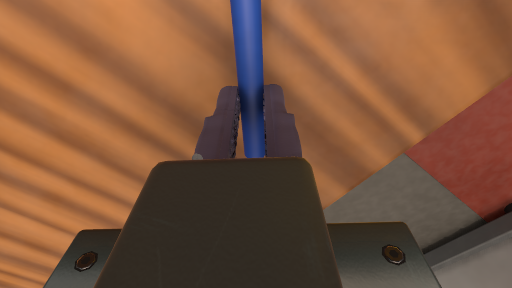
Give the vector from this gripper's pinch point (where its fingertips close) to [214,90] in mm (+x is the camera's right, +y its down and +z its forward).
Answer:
(-31, -14, 49)

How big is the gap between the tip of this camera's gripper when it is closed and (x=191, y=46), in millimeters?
68

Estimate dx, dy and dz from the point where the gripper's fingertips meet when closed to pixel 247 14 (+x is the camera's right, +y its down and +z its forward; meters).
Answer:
(-0.002, -0.036, -0.033)

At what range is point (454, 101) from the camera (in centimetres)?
22.0

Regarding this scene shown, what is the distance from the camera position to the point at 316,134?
23.9 cm

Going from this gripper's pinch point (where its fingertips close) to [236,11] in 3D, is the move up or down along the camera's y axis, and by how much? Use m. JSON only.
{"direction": "up", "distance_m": 0.038}

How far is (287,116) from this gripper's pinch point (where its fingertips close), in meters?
0.05

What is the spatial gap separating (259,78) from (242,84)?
11mm

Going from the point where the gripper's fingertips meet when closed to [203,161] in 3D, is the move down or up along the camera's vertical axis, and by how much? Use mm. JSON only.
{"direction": "down", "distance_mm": 33}

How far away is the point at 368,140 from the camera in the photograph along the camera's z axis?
24.3 centimetres

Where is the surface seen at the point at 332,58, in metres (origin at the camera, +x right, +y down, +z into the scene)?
(0.058, -0.064, 0.199)

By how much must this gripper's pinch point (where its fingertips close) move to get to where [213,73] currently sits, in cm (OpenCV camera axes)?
(-3.0, -2.6, 4.0)

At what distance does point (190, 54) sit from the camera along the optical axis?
0.649 ft

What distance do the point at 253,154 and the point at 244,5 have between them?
3.67 inches

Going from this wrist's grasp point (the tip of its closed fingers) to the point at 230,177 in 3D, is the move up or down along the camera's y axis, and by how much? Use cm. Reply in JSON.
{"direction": "down", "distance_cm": 3.5}

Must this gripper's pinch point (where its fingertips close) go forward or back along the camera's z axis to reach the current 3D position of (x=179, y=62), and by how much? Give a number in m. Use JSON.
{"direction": "forward", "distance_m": 0.035}

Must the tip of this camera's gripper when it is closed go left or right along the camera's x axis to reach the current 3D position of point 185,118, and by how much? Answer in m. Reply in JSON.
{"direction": "left", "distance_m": 0.059}

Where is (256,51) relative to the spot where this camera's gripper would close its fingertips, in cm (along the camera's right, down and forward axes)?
(0.3, -2.1, -2.1)

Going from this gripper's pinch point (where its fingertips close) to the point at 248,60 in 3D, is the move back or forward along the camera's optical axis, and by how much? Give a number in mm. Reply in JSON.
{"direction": "back", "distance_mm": 20}
